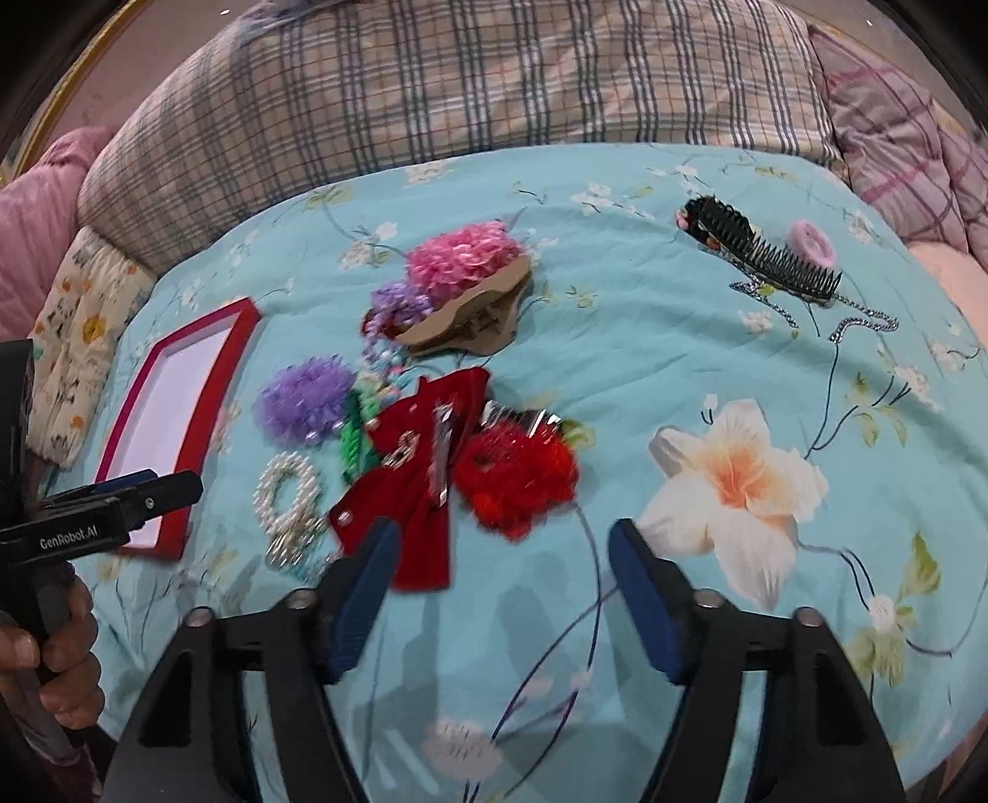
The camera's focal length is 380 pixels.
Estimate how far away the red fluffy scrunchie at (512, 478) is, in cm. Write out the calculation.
Actual span ~ 5.1 cm
Opposite edges: (470, 507), (560, 438)
Apparent span = sqrt((560 - 470)**2 + (507 - 438)**2) = 113 px
Depth = focal length * actual span / apparent span = 380 * 5.1 / 113 = 17.2 cm
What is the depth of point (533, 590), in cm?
14.6
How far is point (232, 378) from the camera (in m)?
0.309
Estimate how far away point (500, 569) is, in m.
0.157
